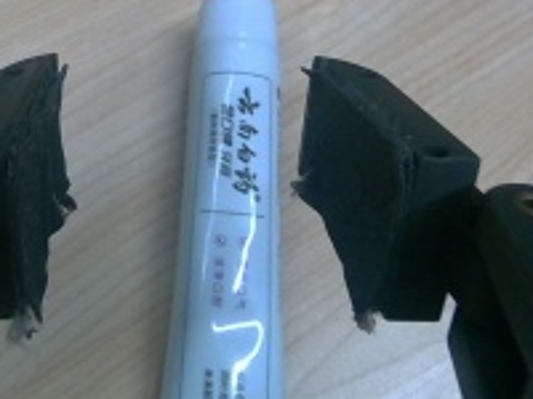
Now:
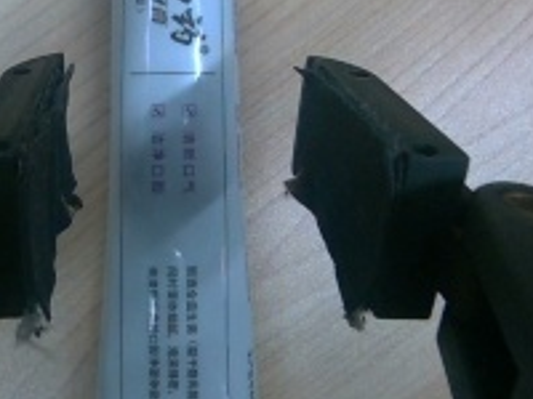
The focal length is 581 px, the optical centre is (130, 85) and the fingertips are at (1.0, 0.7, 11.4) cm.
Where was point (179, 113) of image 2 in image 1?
[237, 244]
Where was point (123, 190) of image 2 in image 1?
[189, 302]
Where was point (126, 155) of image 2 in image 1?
[193, 275]
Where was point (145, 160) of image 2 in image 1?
[208, 279]
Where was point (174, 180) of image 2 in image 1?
[230, 297]
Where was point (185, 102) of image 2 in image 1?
[241, 236]
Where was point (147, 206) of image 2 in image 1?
[207, 316]
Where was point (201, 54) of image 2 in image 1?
[255, 201]
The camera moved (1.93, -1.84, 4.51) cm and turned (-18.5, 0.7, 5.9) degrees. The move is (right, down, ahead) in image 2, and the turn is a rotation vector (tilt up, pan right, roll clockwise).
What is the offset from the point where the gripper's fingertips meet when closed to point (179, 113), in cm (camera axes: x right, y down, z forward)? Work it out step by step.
Match in image 1: (237, 244)
Lens distortion: small
Corrected for the turn = (237, 244) rotated by (18.5, -0.7, -5.9) degrees = (232, 42)
Disparity in y = 42 - 113 = -71 px
Pixels from centre = 42 - 85 = -43 px
Depth = (focal length * move down - pixels from centre * move ahead) / disparity = (581 * (-1.84) - (-43) * 4.51) / (-71) = (-1069.04 - (-193.93)) / (-71) = -875.11 / (-71) = 12.3 cm
Right of the camera = (x - centre x) * depth / focal length = (179 - 130) * 12.3 / 581 = 1.0 cm
Down from the camera = (y - centre y) * depth / focal length = (113 - 85) * 12.3 / 581 = 0.6 cm
Offset = (right, down, depth) - fingertips = (1.0, 0.6, 12.3) - (1.0, 0.7, 11.4) = (0.0, -0.1, 0.9) cm
Between the fingers? maybe
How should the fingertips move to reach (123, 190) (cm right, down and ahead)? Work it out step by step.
Match in image 1: (189, 302)
Lens distortion: small
Corrected for the turn = (189, 302) rotated by (18.5, -0.7, -5.9) degrees = (190, 99)
Disparity in y = 99 - 190 = -91 px
Pixels from centre = 99 - 85 = 14 px
Depth = (focal length * move down - pixels from centre * move ahead) / disparity = (581 * (-1.84) - 14 * 4.51) / (-91) = (-1069.04 - 63.14) / (-91) = -1132.18 / (-91) = 12.4 cm
Right of the camera = (x - centre x) * depth / focal length = (123 - 130) * 12.4 / 581 = -0.1 cm
Down from the camera = (y - centre y) * depth / focal length = (190 - 85) * 12.4 / 581 = 2.2 cm
Offset = (right, down, depth) - fingertips = (-0.1, 2.2, 12.4) - (1.0, 0.7, 11.4) = (-1.1, 1.5, 1.0) cm
Between the fingers? maybe
